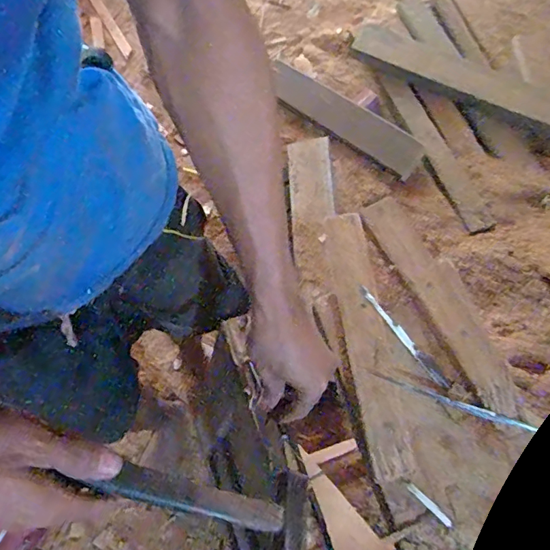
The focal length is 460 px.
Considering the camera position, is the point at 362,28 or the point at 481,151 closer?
the point at 481,151

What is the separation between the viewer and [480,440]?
412 mm

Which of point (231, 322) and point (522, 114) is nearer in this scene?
point (231, 322)

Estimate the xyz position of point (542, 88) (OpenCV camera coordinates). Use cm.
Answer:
(79.1, -55.0, 136.9)

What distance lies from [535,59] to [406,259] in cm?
161.1

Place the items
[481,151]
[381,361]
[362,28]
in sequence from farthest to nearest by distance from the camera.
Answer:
[362,28] > [481,151] > [381,361]

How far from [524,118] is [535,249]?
452 mm

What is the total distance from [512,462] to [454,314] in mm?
136

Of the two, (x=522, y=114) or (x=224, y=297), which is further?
(x=522, y=114)

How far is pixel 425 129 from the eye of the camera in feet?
4.639

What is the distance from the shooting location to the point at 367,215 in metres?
0.459

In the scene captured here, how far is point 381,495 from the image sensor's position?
40.3 cm

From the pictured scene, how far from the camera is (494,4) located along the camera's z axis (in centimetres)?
165.9

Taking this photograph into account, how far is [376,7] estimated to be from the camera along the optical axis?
5.477 feet

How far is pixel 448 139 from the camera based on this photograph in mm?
1402

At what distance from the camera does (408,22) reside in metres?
1.574

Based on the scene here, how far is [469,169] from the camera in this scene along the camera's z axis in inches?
53.75

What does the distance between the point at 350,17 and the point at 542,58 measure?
0.693 meters

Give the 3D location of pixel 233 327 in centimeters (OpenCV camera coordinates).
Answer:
(-4.6, 5.8, 51.5)

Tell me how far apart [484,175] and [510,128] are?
0.547 ft

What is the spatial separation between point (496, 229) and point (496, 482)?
94.8cm

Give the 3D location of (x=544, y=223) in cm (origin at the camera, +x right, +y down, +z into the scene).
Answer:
(70.2, -13.4, 120.6)

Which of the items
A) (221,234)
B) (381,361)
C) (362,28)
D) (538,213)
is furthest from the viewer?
(362,28)
